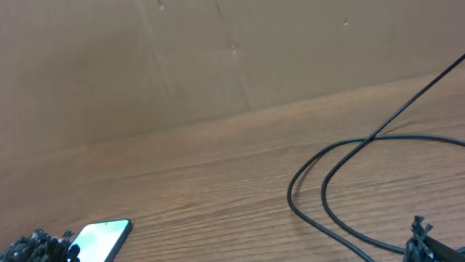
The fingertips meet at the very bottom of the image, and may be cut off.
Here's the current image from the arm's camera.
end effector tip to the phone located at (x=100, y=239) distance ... 15.6 inches.
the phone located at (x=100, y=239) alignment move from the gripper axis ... Left: 6.8 inches, then down: 9.5 inches.
